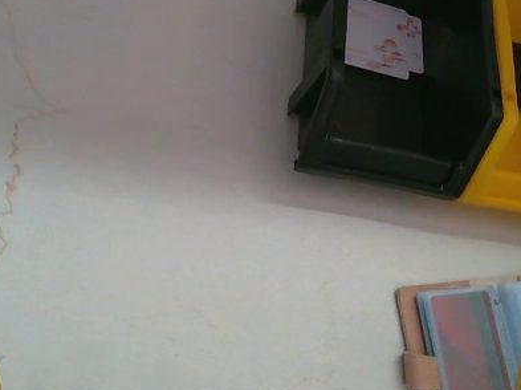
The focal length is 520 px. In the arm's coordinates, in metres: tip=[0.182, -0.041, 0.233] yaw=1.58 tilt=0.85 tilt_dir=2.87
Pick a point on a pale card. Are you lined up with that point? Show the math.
Pale card: pixel (386, 36)
Spot straight below the gripper: (139, 369)
Offset right in the image: about 0.176 m
Offset up in the image: about 0.246 m
Image right, in the arm's axes = (cos(yaw), sin(yaw)) = (cos(1.58), sin(1.58)) = (-0.009, 1.000)
Image up, in the arm's axes = (-sin(yaw), cos(yaw)) = (-1.000, -0.009)
Move = offset right * image right + offset up * image up = 0.176 * (-0.009, 1.000) + 0.246 * (-1.000, -0.009) = (-0.248, 0.174) m
Goal = tip + move = (0.182, -0.041) + (-0.248, 0.174) = (-0.066, 0.133) m
Length of the move = sqrt((-0.248)^2 + 0.174^2) = 0.303 m
Lined up (within 0.02 m)? 0.303 >= 0.02, so no
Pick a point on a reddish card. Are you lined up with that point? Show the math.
Reddish card: pixel (472, 365)
Spot straight below the gripper: (139, 369)
Offset right in the image: about 0.214 m
Offset up in the image: about 0.000 m
Image right, in the arm's axes = (cos(yaw), sin(yaw)) = (cos(1.58), sin(1.58)) = (-0.009, 1.000)
Image up, in the arm's axes = (-sin(yaw), cos(yaw)) = (-1.000, -0.009)
Move = offset right * image right + offset up * image up = 0.214 * (-0.009, 1.000) + 0.000 * (-1.000, -0.009) = (-0.002, 0.214) m
Goal = tip + move = (0.182, -0.041) + (-0.002, 0.214) = (0.180, 0.173) m
Length of the move = sqrt((-0.002)^2 + 0.214^2) = 0.214 m
Lined up (within 0.02 m)? 0.214 >= 0.02, so no
